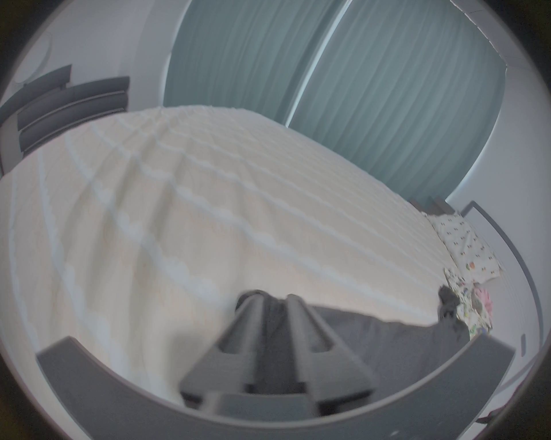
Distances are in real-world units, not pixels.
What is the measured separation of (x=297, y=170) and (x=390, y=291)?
1.010ft

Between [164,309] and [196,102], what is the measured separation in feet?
6.341

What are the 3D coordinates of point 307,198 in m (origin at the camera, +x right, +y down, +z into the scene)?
(0.059, -0.040, 0.265)

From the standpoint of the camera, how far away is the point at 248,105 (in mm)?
1145

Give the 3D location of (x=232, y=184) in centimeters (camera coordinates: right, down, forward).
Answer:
(-6.1, -5.1, 20.8)

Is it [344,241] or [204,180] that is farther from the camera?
[344,241]

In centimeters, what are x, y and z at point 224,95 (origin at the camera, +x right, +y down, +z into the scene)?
(-48.6, -120.0, 113.3)

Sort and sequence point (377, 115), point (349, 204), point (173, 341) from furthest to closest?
point (377, 115), point (349, 204), point (173, 341)

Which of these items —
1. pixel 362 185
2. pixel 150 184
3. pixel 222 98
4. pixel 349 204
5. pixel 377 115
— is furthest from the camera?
pixel 222 98

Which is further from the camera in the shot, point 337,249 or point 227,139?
point 227,139

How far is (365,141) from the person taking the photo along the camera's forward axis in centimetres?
105.5

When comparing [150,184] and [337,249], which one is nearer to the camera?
[150,184]

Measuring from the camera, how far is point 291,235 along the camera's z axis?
0.589ft

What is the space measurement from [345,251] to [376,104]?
1363 millimetres

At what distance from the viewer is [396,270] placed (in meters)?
0.217

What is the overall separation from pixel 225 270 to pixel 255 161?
0.784ft

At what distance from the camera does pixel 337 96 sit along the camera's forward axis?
0.914 m

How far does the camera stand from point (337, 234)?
0.220 m

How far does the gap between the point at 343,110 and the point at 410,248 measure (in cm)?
117.7

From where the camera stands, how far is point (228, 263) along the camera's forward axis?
0.407ft

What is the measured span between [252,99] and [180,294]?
5.012ft

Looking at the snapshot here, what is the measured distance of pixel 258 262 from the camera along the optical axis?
137 mm

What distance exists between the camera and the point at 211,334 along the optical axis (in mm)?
81
